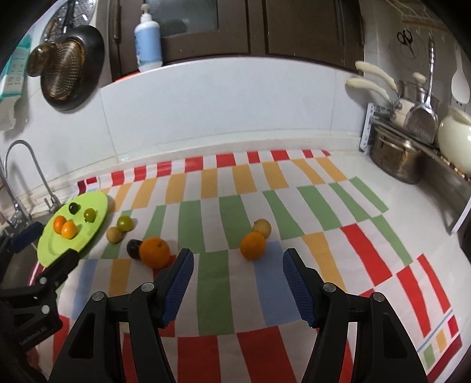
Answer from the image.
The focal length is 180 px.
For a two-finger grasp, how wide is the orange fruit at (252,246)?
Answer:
approx. 3.3 centimetres
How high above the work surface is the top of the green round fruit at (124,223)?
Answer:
approx. 2.1 centimetres
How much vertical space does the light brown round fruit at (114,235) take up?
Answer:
approx. 2.2 centimetres
